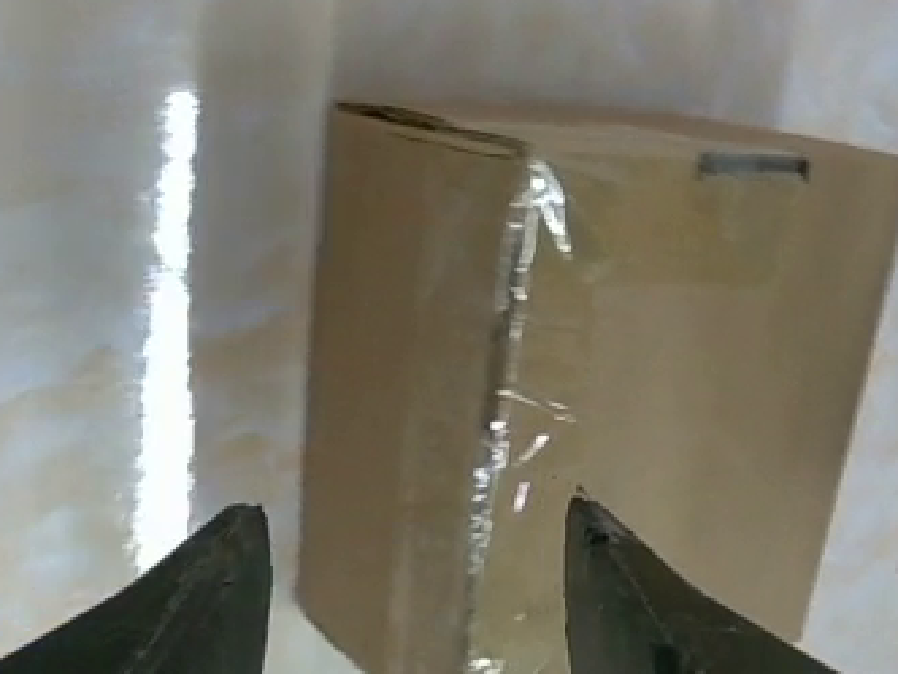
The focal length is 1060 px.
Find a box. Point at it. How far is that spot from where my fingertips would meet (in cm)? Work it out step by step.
Where the fingertips would meet: pixel (412, 530), depth ≈ 14.9 cm
Box: pixel (612, 304), depth ≈ 17.5 cm
Forward = object depth − fingertip depth = 17.5 − 14.9 = 2.6 cm
Right of the fingertips ≈ 3.3 cm
Down from the fingertips ≈ -3.4 cm
Straight-line distance = √(forward² + right² + down²) = √(2.6² + 3.3² + (-3.4)²) = 5.4 cm
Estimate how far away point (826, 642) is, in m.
0.375
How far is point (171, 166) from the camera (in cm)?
19.1
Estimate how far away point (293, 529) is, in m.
0.231
